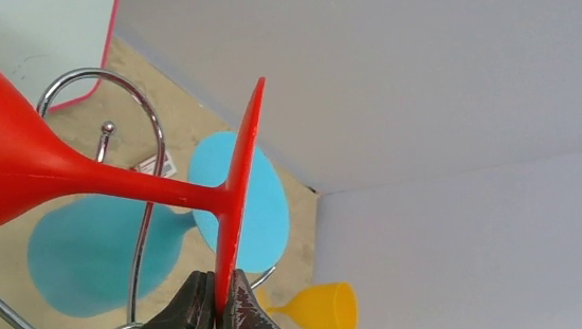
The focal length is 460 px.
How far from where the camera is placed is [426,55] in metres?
0.644

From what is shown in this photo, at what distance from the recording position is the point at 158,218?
0.258 meters

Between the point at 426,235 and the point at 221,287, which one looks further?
the point at 426,235

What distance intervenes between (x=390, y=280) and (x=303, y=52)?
0.508m

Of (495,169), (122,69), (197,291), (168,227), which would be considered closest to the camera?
(197,291)

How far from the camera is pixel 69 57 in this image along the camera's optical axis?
0.453 meters

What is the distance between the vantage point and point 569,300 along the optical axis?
2.488 feet

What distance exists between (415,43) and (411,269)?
0.471 m

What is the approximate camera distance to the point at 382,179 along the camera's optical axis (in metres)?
0.994

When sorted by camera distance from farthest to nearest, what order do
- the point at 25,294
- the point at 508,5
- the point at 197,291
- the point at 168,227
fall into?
the point at 508,5
the point at 25,294
the point at 168,227
the point at 197,291

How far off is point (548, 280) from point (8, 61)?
0.838m

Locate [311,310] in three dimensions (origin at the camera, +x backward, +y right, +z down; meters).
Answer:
(-0.700, 0.031, 0.228)

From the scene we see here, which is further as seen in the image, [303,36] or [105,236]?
[303,36]

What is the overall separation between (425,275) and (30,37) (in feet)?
2.541

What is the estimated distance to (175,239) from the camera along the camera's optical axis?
27.6 centimetres

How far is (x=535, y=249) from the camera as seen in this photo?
819 millimetres

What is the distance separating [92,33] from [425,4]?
378 mm

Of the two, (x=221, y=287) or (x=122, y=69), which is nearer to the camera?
(x=221, y=287)

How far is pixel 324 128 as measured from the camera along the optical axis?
0.825 metres

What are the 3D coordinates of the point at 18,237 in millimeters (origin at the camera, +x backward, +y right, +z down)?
(-444, -286, 76)

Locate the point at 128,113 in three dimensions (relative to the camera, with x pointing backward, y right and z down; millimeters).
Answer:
(-613, -224, -70)

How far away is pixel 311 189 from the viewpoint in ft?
3.505

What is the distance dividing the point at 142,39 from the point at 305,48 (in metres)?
0.228
